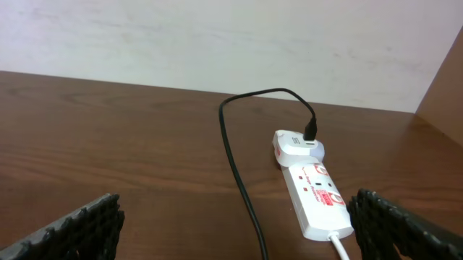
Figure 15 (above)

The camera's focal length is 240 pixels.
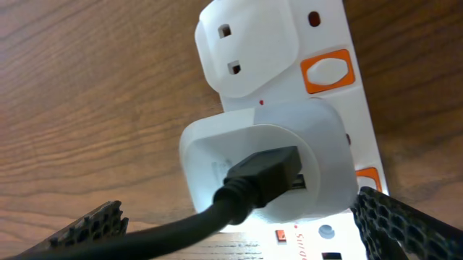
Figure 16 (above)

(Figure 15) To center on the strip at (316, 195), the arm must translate right.
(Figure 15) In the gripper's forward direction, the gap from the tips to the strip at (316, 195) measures 0.173 m.
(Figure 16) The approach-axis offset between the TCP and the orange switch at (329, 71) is 0.030 m.
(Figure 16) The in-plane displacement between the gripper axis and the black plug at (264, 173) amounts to 0.008 m to the right and 0.039 m up.
